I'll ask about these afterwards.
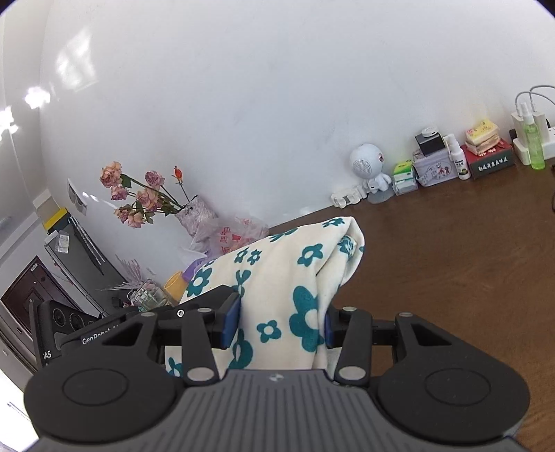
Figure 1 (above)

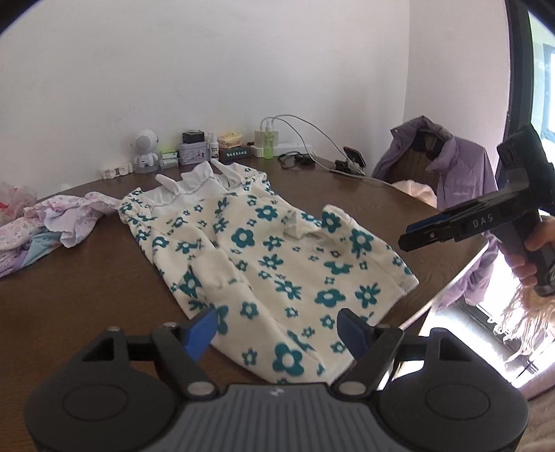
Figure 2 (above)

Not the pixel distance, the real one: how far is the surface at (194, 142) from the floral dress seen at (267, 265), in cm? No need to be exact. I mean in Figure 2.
approximately 59 cm
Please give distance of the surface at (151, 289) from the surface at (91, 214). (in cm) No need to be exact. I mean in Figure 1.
approximately 94 cm
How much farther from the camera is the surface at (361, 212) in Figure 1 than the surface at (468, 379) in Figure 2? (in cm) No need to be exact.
53 cm
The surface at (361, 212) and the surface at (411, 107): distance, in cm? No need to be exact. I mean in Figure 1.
approximately 27 cm
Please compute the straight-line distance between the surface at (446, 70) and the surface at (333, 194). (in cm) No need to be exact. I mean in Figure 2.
approximately 109 cm
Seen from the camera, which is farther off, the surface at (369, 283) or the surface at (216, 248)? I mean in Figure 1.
the surface at (216, 248)
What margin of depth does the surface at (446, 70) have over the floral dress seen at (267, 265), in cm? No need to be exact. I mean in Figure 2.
approximately 51 cm
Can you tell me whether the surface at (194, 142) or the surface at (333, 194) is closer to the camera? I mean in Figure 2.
the surface at (333, 194)
